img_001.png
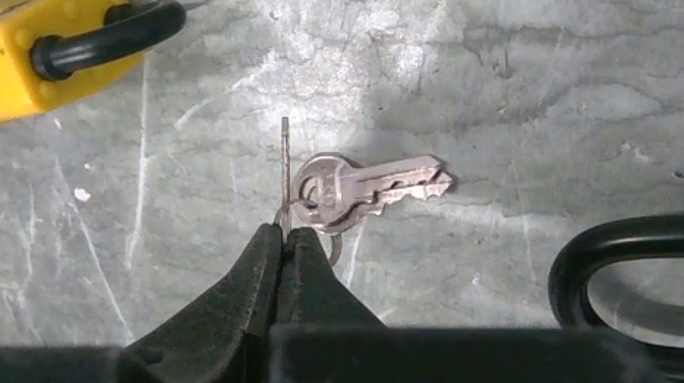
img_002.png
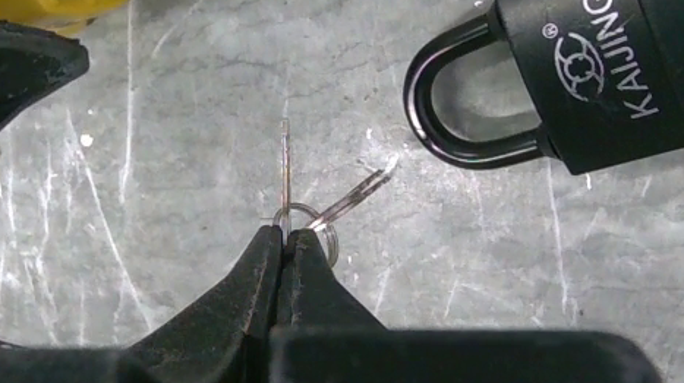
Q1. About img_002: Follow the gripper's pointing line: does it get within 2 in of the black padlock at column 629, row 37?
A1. no

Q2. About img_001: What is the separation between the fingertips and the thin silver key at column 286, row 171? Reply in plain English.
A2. The thin silver key at column 286, row 171 is 1.3 in away.

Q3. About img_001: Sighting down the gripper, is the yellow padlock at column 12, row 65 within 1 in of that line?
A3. no

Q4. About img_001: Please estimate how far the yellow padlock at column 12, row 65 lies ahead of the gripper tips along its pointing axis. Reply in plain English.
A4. About 1.0 in.

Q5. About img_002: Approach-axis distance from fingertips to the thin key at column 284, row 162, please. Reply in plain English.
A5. Looks like 2.7 in.

